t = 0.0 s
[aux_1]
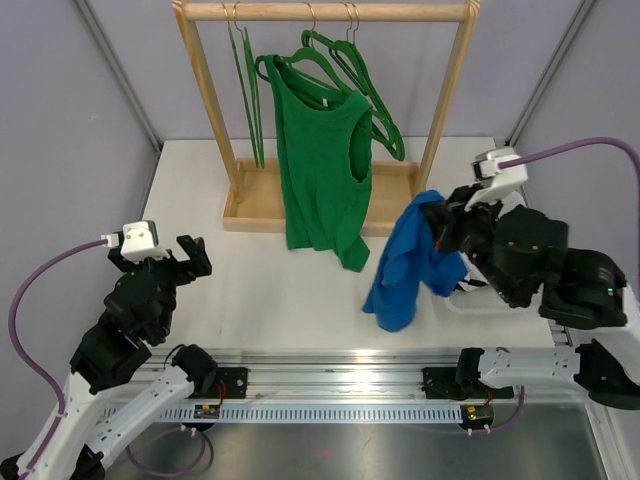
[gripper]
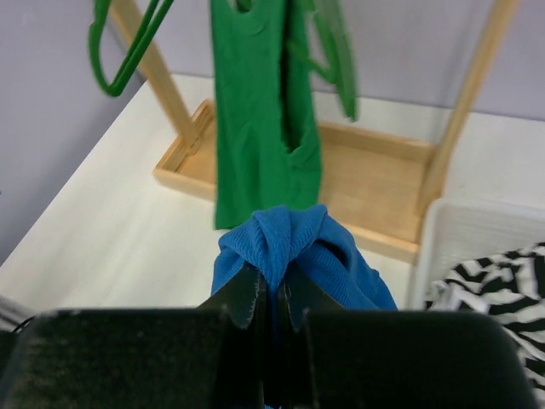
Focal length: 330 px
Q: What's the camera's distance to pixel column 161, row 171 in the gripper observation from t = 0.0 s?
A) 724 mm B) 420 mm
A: A
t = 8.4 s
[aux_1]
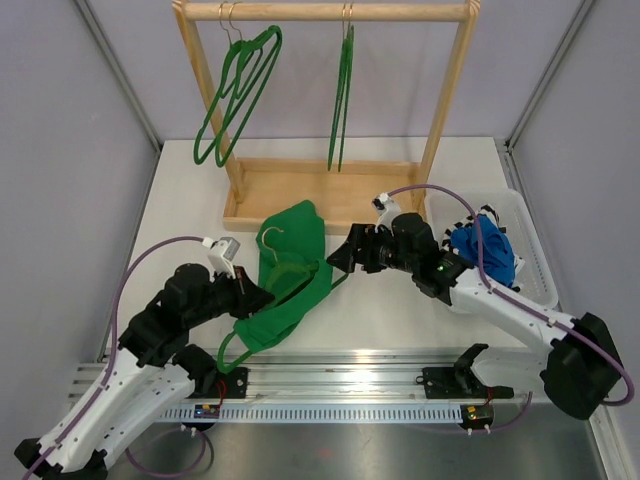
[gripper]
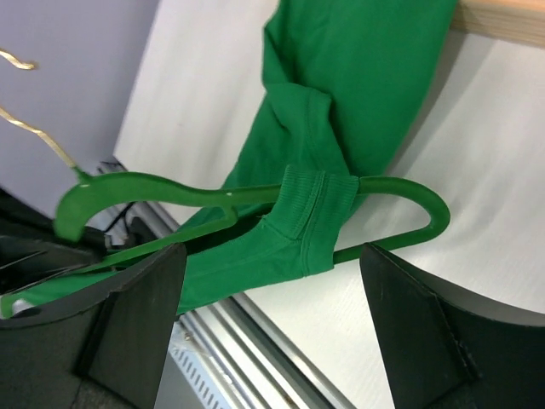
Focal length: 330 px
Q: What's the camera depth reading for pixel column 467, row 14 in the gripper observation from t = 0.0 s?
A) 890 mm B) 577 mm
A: B
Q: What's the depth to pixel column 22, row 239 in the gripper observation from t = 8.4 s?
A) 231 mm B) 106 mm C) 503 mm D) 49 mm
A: A
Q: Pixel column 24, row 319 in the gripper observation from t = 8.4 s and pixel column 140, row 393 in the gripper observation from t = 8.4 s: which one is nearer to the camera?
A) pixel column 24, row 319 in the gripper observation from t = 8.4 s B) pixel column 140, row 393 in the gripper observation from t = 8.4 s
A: A
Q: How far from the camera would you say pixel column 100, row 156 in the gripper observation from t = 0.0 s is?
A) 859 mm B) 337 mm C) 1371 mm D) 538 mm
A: A
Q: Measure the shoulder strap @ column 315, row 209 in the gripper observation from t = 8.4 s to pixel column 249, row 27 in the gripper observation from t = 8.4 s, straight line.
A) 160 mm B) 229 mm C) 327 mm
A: C
